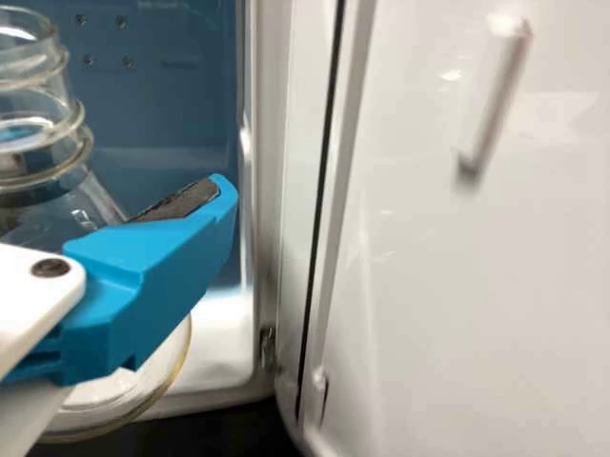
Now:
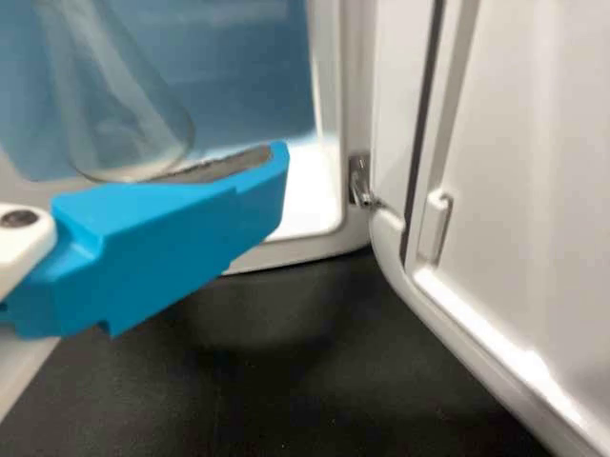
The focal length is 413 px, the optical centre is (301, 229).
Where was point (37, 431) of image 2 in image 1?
out of view
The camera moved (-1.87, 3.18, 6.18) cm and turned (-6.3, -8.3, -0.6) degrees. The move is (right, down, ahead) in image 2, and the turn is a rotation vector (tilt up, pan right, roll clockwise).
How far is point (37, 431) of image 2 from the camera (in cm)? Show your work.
Match in image 1: out of view, so can't triangulate
Estimated depth ≈ 20.9 cm
